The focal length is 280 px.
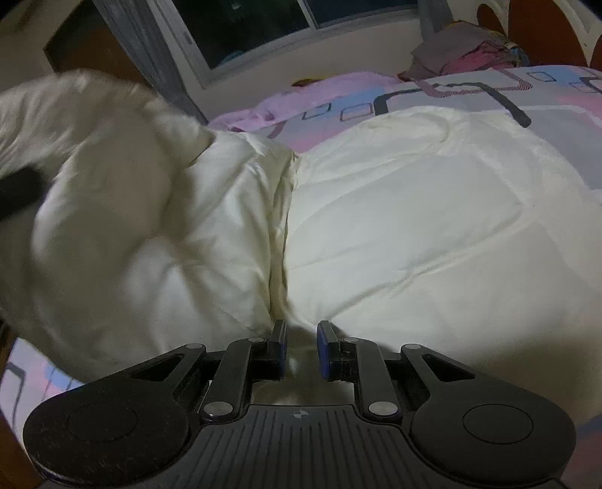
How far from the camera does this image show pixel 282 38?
150.5 centimetres

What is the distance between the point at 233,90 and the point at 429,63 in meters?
1.375

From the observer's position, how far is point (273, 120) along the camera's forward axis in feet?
2.110

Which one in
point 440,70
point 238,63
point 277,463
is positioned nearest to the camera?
point 277,463

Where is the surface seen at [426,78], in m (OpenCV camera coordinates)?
(0.676, -1.004, 1.189)

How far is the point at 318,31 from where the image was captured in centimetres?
144.8

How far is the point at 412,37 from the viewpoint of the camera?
1.354 m

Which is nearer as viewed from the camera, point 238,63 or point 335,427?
point 335,427

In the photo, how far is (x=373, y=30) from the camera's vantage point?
1376mm

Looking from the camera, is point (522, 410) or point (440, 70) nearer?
point (522, 410)

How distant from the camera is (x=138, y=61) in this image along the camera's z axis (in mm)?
1382

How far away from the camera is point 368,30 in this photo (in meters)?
1.384

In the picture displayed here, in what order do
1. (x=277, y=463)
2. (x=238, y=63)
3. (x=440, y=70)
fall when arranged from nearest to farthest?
(x=277, y=463) → (x=440, y=70) → (x=238, y=63)

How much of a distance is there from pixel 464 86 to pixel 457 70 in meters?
0.864

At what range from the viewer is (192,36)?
145.9 cm

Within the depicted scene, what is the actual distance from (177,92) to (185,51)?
0.347 metres

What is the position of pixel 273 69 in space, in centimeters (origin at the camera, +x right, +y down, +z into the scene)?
(-20.2, -136.1, 165.0)

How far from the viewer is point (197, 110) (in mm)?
1819

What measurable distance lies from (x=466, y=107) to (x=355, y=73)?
0.613m

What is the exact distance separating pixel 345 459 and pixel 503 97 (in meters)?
0.582

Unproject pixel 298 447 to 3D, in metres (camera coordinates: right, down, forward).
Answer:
(-0.001, 0.037, 0.048)

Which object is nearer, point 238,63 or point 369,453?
point 369,453

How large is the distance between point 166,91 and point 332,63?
3.929ft
